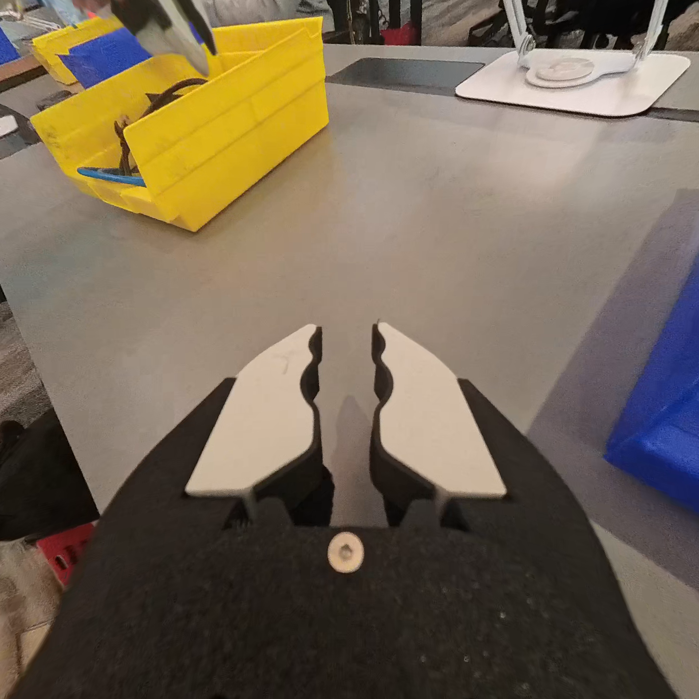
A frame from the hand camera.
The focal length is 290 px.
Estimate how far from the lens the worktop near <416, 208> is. I'd say 29.2 centimetres.
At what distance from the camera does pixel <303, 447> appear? Estimated at 7.1 centimetres.
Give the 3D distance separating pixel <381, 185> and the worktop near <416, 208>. ~6.1 centimetres
